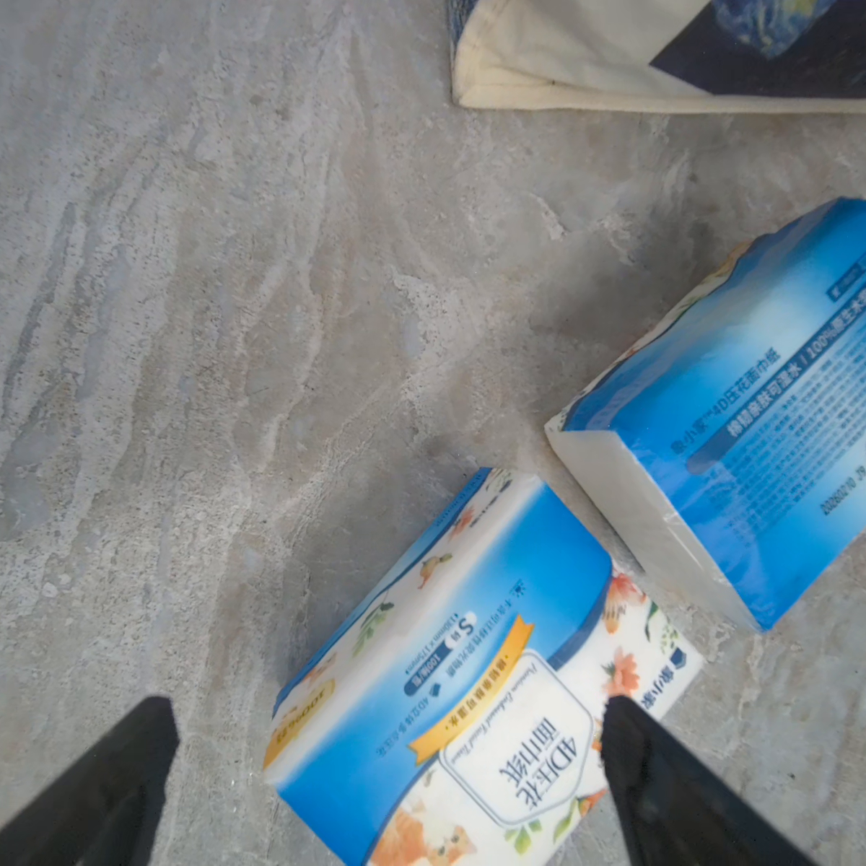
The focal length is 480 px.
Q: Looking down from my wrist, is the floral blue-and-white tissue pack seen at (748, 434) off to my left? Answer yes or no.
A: no
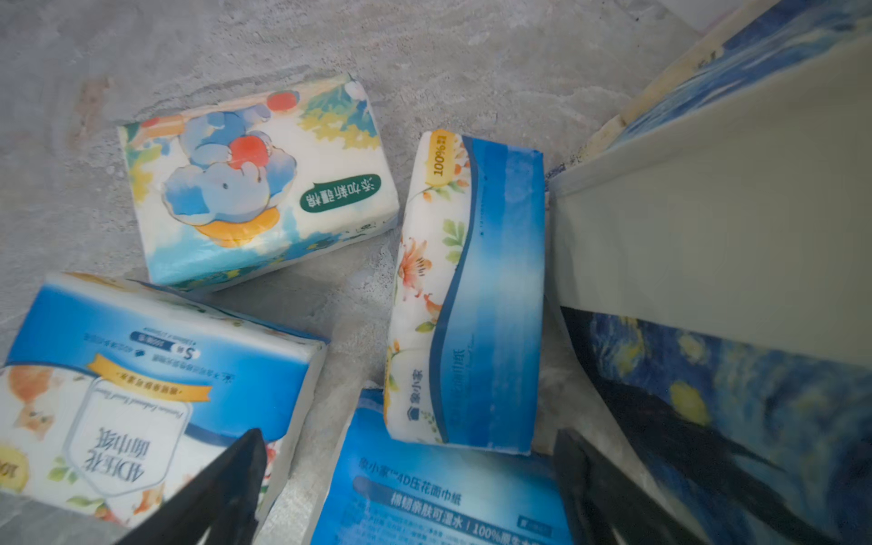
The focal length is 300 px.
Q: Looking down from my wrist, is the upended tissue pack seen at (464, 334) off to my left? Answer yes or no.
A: no
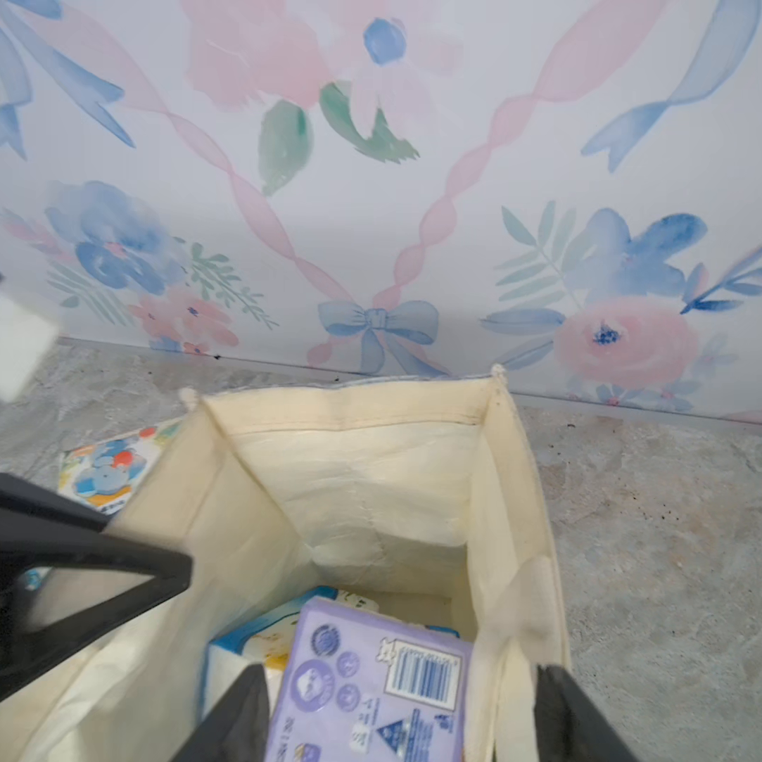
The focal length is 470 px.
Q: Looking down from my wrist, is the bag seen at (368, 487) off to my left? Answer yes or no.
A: yes
